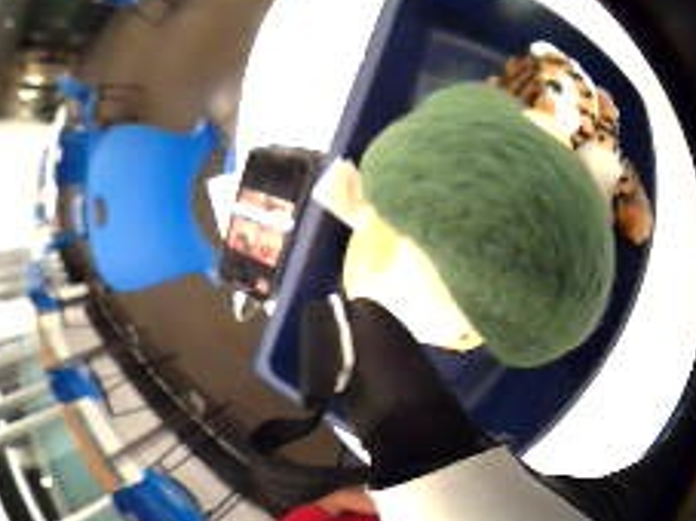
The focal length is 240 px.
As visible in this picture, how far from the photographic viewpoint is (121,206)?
1.297 ft

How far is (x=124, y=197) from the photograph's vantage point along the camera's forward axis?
15.57 inches

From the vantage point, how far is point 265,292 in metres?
0.228

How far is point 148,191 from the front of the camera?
0.413 meters

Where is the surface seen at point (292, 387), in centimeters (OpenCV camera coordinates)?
(-4.5, 12.3, 20.9)

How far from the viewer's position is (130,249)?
1.349 feet

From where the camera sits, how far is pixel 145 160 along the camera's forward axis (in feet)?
1.349

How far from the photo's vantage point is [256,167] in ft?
0.713

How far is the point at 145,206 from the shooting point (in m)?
0.412

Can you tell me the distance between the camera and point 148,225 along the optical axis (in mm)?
419
